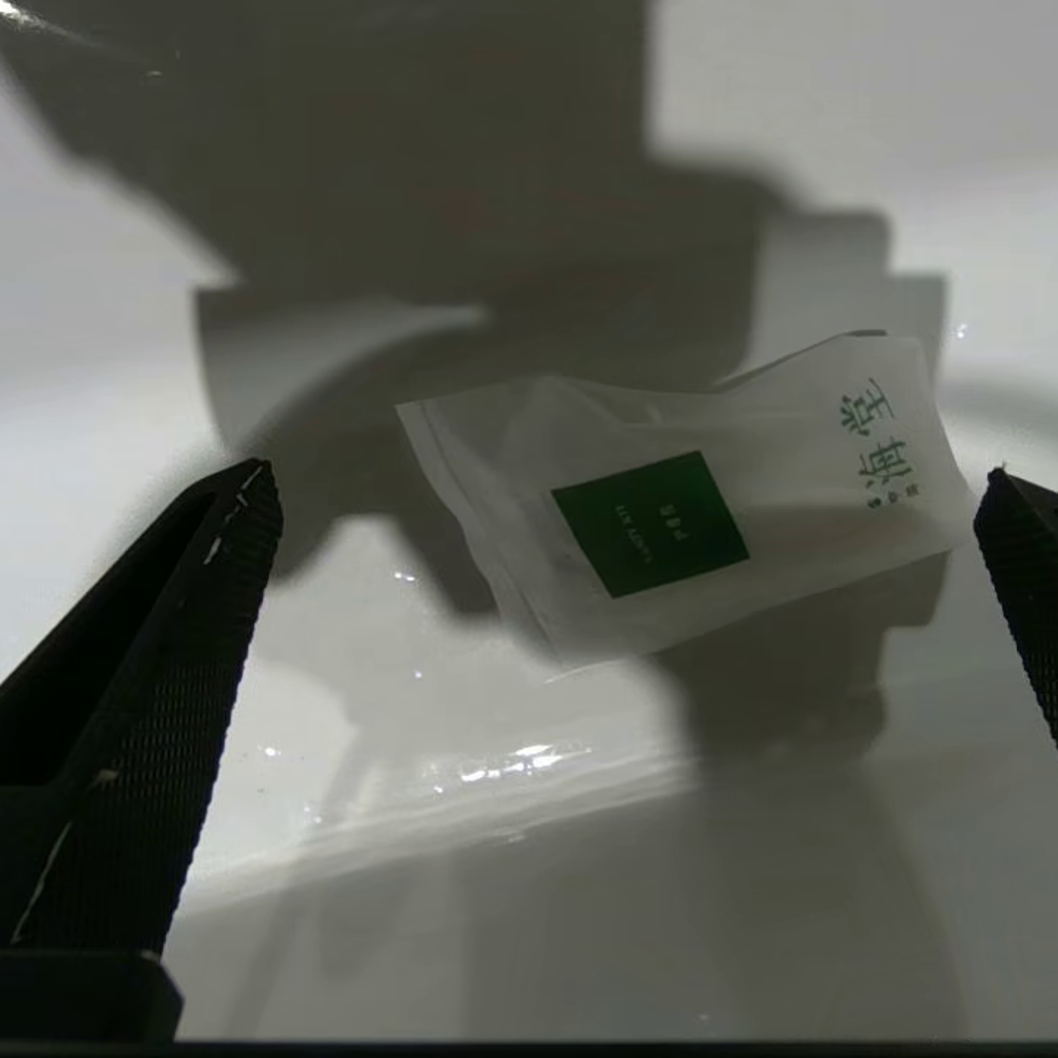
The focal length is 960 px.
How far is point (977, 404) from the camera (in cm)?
18.7
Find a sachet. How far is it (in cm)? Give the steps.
Pixel: (686, 507)
Opposite edges: (468, 541), (946, 436)
Size in pixels = √((946 − 468)² + (541 − 436)²) = 489 px
Physical size ≈ 8.9 cm
Depth = focal length × physical size / size in pixels = 960 × 8.9 / 489 = 17.5 cm
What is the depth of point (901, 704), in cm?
21.0
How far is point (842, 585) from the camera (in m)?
0.200
